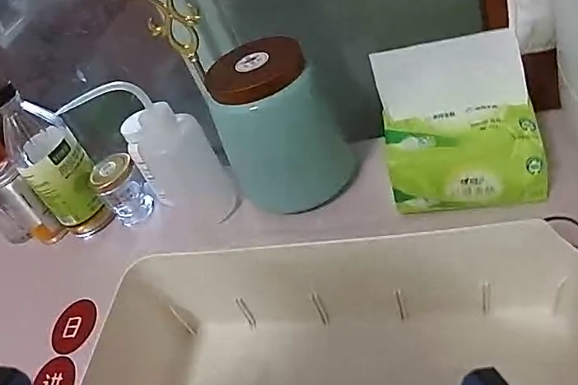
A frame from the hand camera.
1. If the mint-green canister and the green-and-white tissue pack swapped places, which one would move rightward in the picture, the mint-green canister or the green-and-white tissue pack?
A: the mint-green canister
B: the green-and-white tissue pack
A
2. Counting objects from the left edge of the photo, would the mint-green canister be counted before the green-and-white tissue pack?
A: no
B: yes
B
